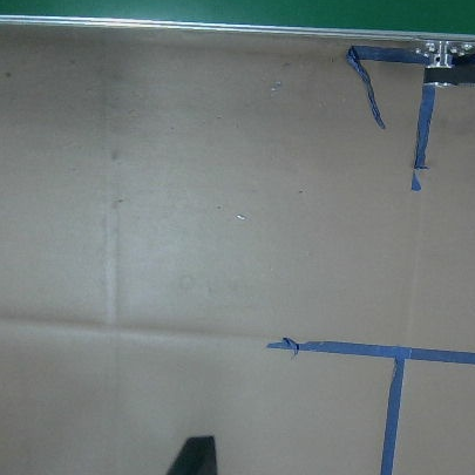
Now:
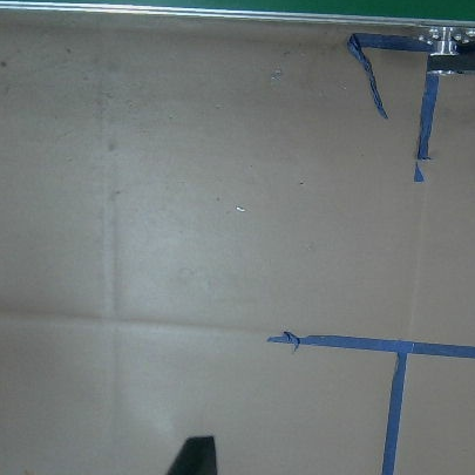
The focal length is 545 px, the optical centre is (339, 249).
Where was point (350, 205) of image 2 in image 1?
[348, 213]
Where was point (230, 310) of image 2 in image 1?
[230, 316]
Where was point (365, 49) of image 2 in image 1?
[363, 62]
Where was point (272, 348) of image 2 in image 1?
[272, 354]
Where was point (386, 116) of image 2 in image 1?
[384, 126]
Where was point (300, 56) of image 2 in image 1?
[300, 68]
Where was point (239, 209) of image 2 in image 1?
[240, 217]
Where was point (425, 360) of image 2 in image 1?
[422, 366]
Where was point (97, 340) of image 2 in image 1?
[99, 346]
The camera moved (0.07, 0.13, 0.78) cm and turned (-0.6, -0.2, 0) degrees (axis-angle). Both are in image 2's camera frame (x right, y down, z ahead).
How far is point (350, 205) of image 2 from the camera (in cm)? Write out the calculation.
In image 1: (348, 213)
Lens distortion: small
Without the rotation = (348, 213) rotated by (0.6, 0.2, 0) degrees = (350, 207)
Disparity in y = 207 − 205 = 2 px, too small to triangulate
Estimated depth ≈ 43.7 cm
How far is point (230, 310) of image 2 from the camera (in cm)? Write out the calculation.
In image 1: (230, 316)
Lens distortion: small
Without the rotation = (230, 316) rotated by (0.6, 0.2, 0) degrees = (232, 310)
Disparity in x = 232 − 230 = 2 px, too small to triangulate
Estimated depth ≈ 45.8 cm
